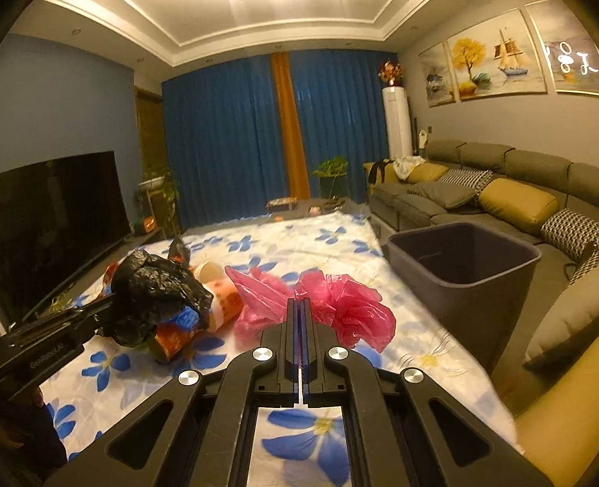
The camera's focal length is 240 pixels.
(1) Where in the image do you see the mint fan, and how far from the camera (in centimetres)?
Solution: No mint fan in this image
(2) Given 70 centimetres, is the grey bin nearer the camera than that? Write 1 for yes and 0 for no.
Solution: 1
(3) What distance is the point at [481, 270] from the camera at? Give it in centimetres.
Solution: Approx. 39.7 centimetres
